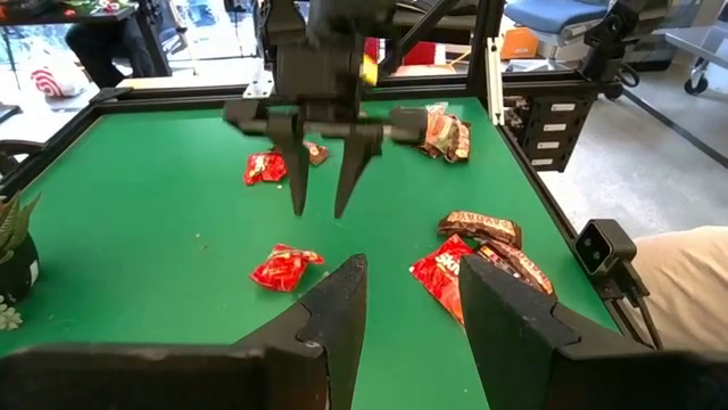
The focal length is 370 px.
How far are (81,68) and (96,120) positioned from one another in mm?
2732

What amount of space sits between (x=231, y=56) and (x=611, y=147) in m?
2.942

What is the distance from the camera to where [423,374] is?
31.2 centimetres

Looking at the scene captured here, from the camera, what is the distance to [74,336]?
346 mm

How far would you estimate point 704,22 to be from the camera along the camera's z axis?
2.305 m

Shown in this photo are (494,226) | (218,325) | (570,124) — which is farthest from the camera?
(570,124)

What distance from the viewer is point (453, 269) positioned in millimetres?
375

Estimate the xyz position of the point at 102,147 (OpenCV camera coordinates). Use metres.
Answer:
(-0.432, -0.100, 0.596)

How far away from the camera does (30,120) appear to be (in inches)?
94.83

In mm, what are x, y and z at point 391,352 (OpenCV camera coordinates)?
(22, 128, 328)

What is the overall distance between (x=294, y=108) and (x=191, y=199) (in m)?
0.258

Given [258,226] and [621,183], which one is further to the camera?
[621,183]

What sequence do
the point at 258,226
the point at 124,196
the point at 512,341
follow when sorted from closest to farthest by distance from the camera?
the point at 512,341 → the point at 258,226 → the point at 124,196

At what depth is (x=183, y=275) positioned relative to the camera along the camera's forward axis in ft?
1.306

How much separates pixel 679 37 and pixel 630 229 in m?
1.467

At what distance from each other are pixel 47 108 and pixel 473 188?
319.1cm

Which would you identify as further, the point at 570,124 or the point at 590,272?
the point at 570,124

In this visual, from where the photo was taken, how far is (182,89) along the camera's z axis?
722mm

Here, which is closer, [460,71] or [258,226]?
[258,226]

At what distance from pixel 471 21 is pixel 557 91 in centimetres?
27.4

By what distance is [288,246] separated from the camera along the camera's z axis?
0.422 metres

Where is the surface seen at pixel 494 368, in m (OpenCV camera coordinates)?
(0.028, 0.035, 0.079)

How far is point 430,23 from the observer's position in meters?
0.614
